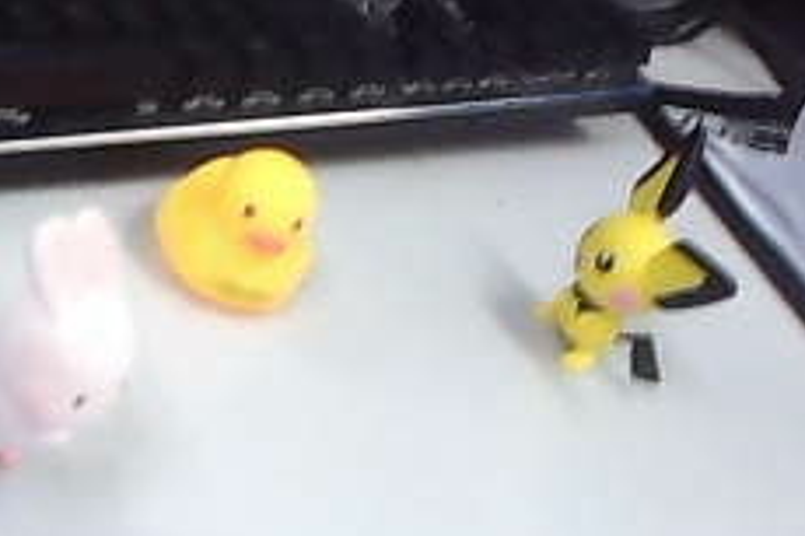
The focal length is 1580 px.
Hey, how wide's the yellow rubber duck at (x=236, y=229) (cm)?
I'd say 4.3 centimeters.
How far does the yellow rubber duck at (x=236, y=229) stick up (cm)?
I'd say 4.1 centimeters.
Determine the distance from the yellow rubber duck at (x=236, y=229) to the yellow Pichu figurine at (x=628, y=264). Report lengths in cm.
Best guess: 12.3 centimeters.
